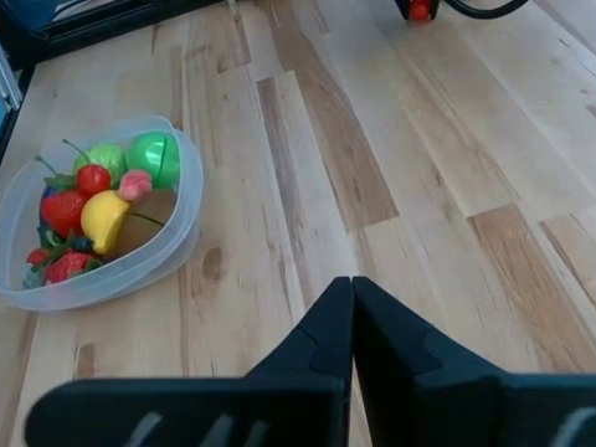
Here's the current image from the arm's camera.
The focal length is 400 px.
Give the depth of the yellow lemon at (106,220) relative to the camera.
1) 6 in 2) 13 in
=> 2)
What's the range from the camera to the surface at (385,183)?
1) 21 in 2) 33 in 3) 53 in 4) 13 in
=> 4)
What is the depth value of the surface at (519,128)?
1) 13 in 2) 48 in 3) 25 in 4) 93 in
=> 1)
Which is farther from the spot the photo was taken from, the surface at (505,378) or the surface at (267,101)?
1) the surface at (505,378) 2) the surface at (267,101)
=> 2)
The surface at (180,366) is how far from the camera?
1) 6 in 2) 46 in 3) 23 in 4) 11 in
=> 4)
